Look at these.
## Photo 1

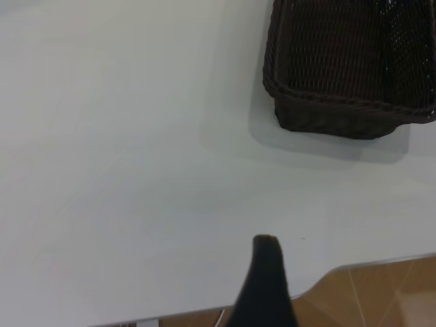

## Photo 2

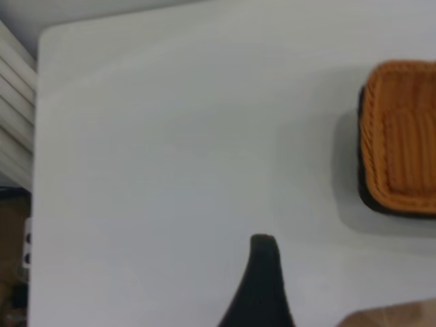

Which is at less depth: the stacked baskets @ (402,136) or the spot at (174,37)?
Looking at the stacked baskets @ (402,136) and the spot at (174,37), the camera sits closer to the stacked baskets @ (402,136).
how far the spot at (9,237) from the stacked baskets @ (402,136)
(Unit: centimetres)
The distance separating the spot at (9,237) and the stacked baskets @ (402,136) is roughly 128.1 cm.
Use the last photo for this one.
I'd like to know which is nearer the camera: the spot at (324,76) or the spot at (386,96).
Measured from the camera, the closer of the spot at (324,76) and the spot at (386,96) is the spot at (386,96).
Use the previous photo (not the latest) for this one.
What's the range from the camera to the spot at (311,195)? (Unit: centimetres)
The camera is separated from the spot at (311,195) by 51.3 cm.
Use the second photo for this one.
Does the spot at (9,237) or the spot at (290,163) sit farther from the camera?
Seen from the camera, of the spot at (9,237) and the spot at (290,163) the further one is the spot at (9,237).
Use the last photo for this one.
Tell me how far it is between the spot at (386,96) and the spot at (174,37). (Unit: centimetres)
Taking depth into account, the spot at (386,96) and the spot at (174,37) are 38.3 cm apart.
